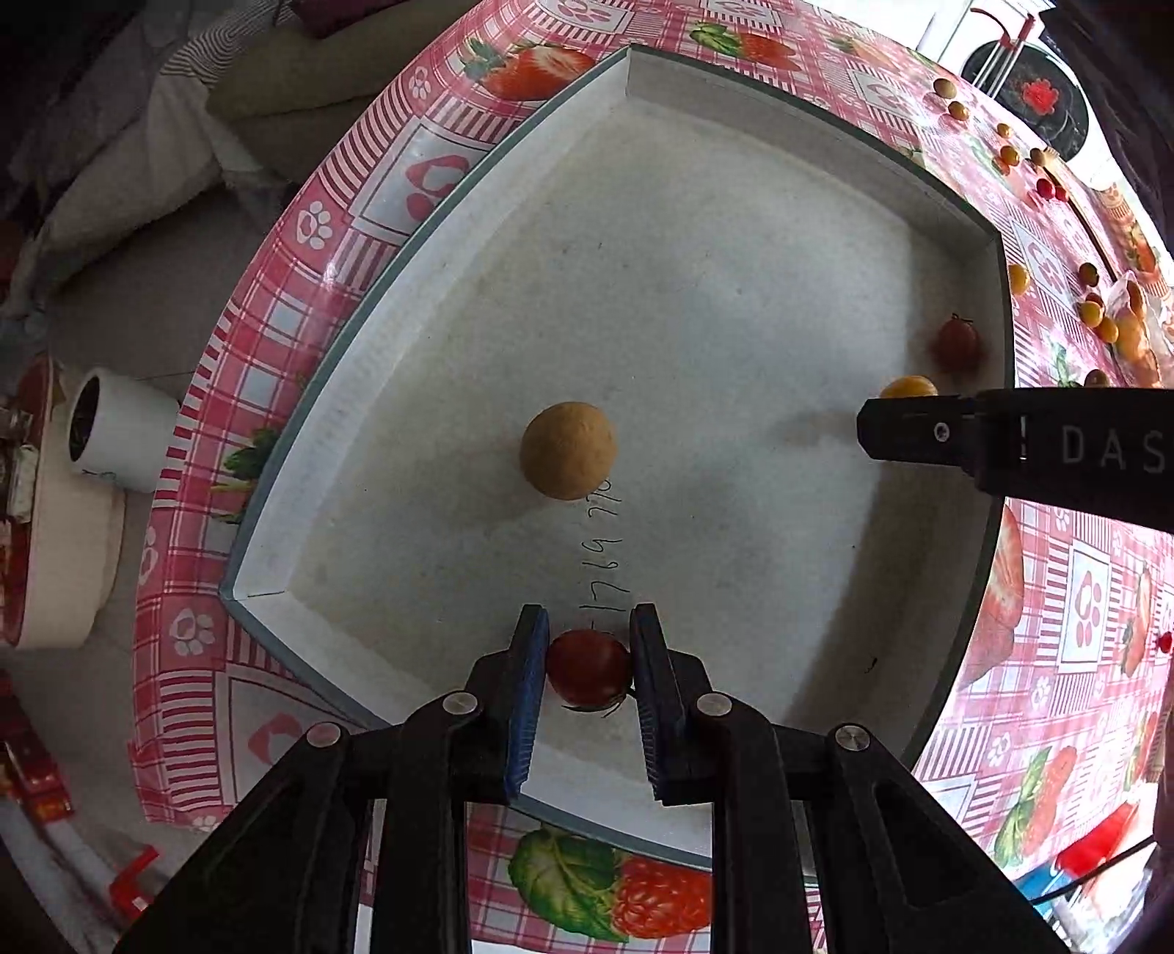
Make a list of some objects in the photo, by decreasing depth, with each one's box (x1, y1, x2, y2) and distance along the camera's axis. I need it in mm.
- white shallow tray: [223, 48, 1010, 860]; 151 mm
- brown round ball: [519, 401, 617, 500]; 114 mm

